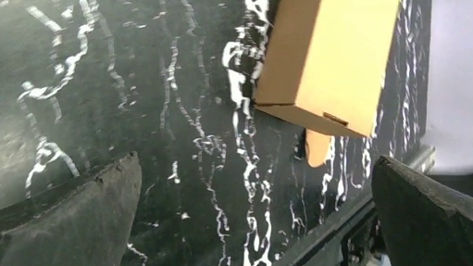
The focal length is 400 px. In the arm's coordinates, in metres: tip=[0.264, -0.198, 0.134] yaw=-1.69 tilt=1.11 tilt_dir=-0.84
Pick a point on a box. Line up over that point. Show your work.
Box: at (332, 34)
Where the gripper would land: (85, 126)
Gap right in the picture ≈ 0.176 m
Gap up in the picture ≈ 0.056 m
Picture right, in the arm's axes = (cos(yaw), sin(yaw)) = (cos(-1.69), sin(-1.69)) = (-0.119, -0.993)
Picture up, in the arm's axes = (-sin(yaw), cos(yaw)) = (0.993, -0.119)
Move = gap right × picture right + gap up × picture up = 0.176 × (-0.119, -0.993) + 0.056 × (0.993, -0.119) = (0.035, -0.181) m
Target = tip + move = (0.264, -0.198) + (0.035, -0.181) = (0.299, -0.379) m
Length of the move = √(0.035² + (-0.181)²) = 0.184 m
Already lined up (within 0.02 m)? 0.184 ≥ 0.02, so no
